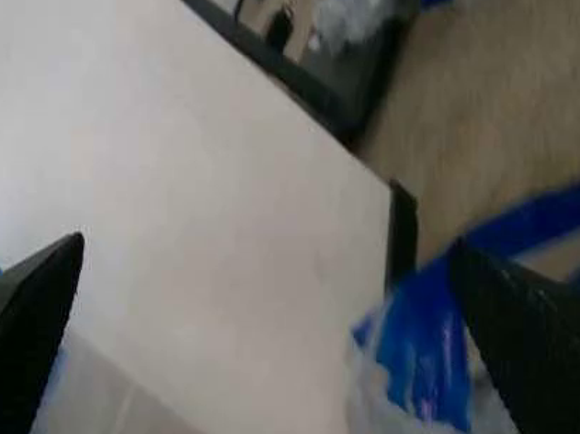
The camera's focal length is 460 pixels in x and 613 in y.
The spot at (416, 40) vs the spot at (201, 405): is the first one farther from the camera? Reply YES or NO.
YES
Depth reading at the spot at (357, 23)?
About 101 centimetres from the camera.
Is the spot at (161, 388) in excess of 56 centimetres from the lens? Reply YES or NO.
NO
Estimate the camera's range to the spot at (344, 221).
That's 66 centimetres.
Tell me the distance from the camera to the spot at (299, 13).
It's roughly 200 centimetres from the lens.
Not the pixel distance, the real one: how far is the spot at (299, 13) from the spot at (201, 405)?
They're about 174 centimetres apart.
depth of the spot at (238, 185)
Somewhere near 57 centimetres.
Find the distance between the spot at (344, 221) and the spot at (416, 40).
My estimate is 47 centimetres.
